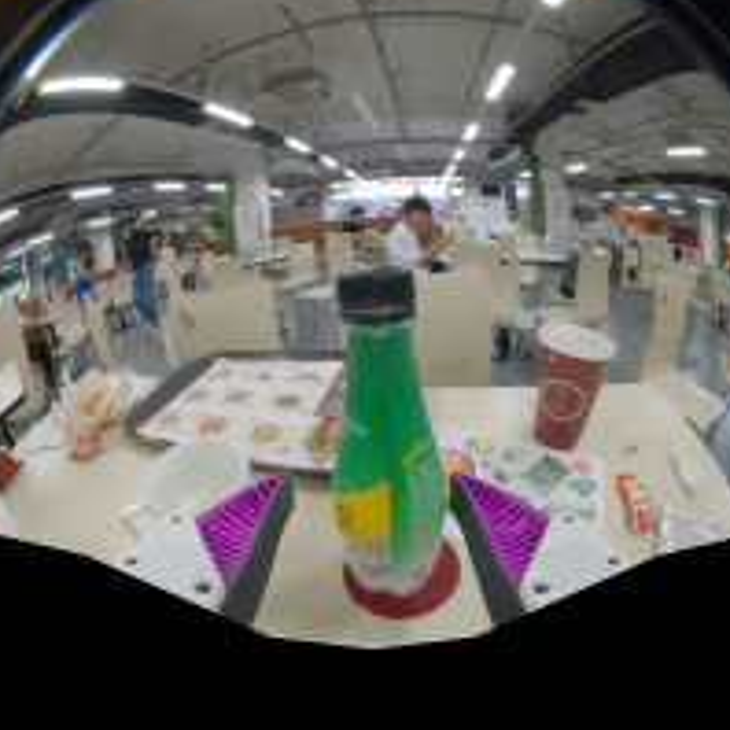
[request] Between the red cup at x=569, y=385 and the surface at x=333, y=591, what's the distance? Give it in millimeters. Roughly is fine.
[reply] Roughly 279 mm in a straight line.
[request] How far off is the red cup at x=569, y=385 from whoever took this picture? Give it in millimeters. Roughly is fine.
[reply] Its depth is about 268 mm.
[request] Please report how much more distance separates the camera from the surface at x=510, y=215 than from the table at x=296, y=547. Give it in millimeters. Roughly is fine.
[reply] That's about 6403 mm.
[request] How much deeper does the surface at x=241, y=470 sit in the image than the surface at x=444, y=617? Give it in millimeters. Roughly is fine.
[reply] Something like 58 mm.
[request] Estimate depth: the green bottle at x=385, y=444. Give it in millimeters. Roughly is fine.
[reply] It's about 122 mm away.
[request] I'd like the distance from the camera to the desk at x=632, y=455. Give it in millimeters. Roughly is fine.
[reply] It's roughly 265 mm from the lens.
